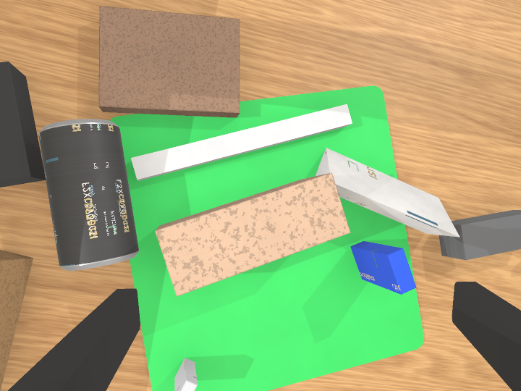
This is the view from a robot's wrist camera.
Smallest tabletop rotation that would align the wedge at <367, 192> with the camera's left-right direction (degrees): 21°
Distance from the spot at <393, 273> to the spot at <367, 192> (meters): 0.081 metres
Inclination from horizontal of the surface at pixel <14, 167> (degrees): 0°
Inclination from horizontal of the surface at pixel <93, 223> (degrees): 9°
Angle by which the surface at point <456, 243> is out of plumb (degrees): 0°
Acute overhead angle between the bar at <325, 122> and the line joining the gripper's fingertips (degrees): 15°
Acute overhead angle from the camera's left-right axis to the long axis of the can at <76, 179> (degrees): 81°
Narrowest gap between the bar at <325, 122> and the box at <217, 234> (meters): 0.042 metres
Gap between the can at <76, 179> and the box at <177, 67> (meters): 0.017 metres
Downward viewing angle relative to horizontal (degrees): 78°
